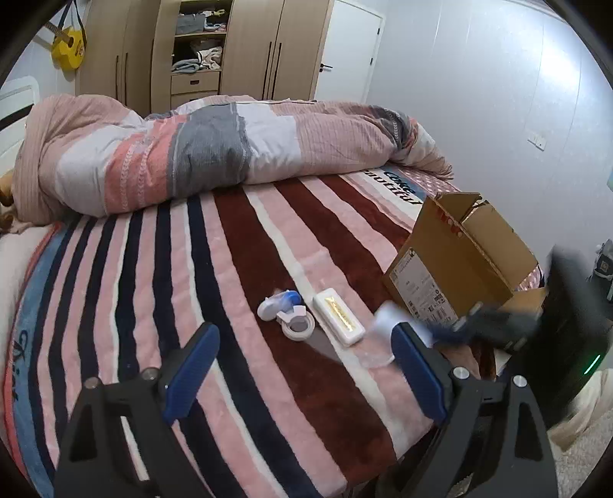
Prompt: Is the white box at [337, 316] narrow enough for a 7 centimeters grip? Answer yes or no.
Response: Yes

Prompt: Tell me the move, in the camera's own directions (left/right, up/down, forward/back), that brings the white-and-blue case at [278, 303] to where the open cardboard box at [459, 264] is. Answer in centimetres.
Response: 20.6 to the right, 5.0 up, 7.6 back

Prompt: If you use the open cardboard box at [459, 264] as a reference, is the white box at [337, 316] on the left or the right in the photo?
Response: left

